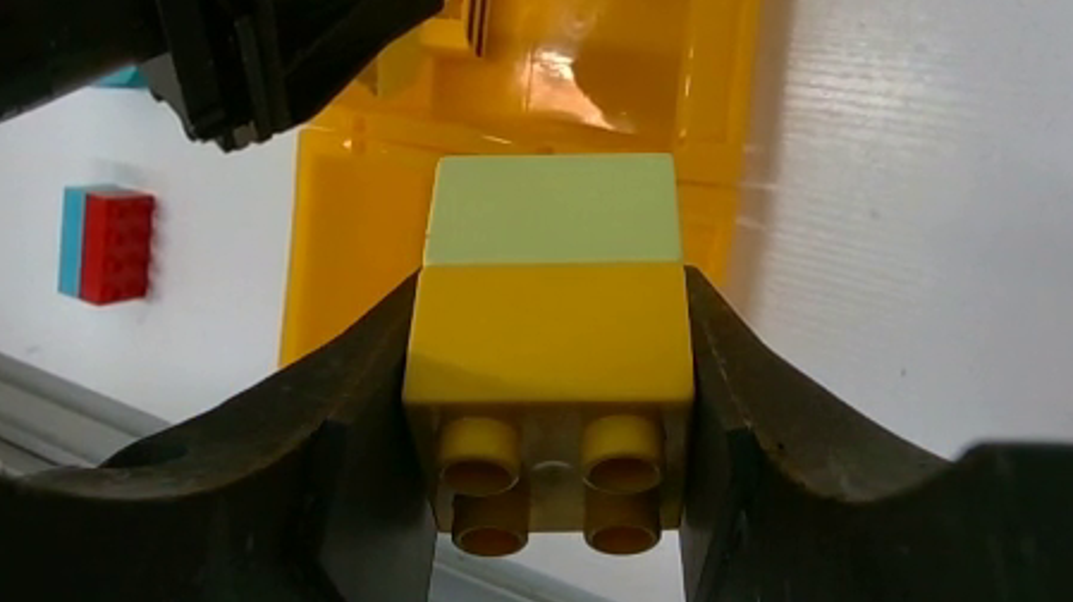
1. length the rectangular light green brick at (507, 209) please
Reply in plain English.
End to end, the rectangular light green brick at (507, 209) spans about 33 mm.
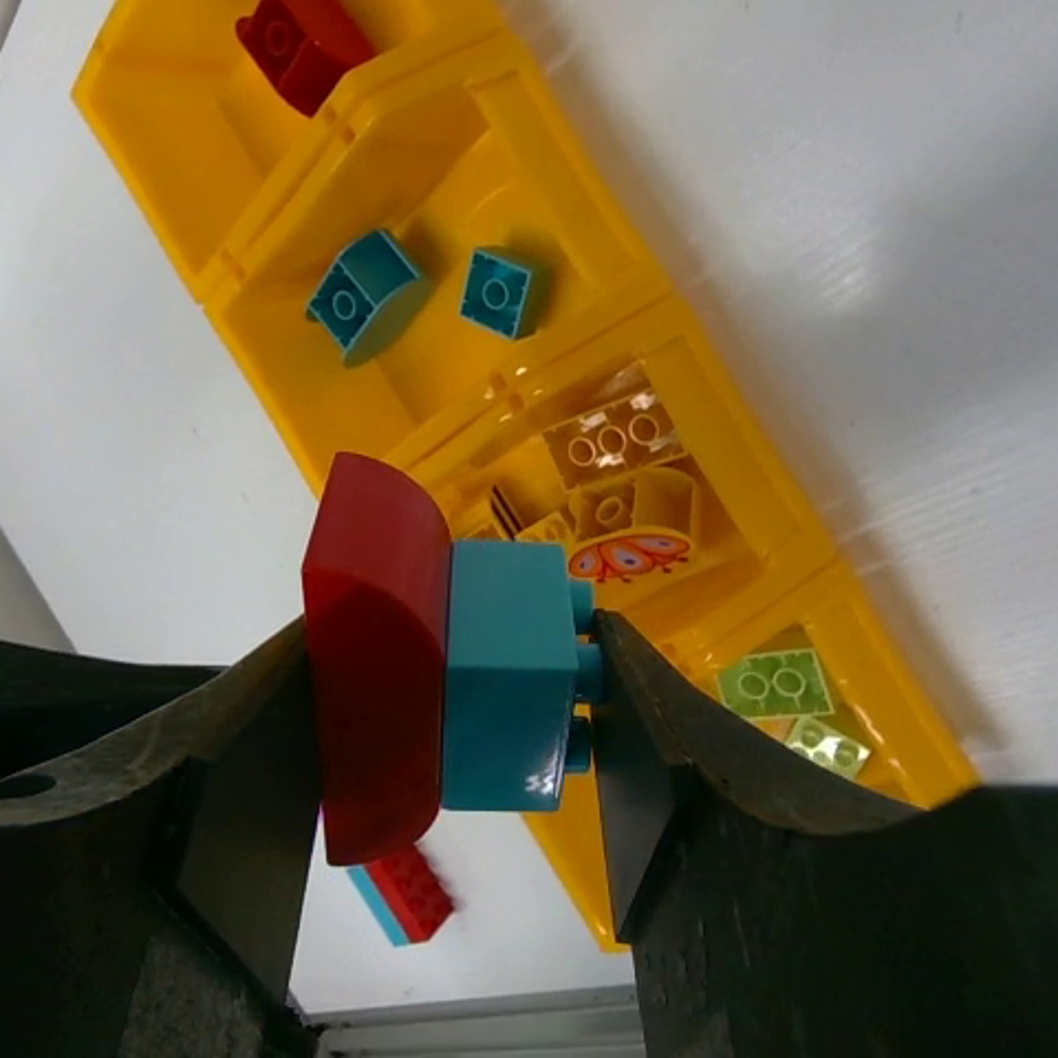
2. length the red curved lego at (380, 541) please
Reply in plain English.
End to end, the red curved lego at (380, 541) spans about 67 mm.
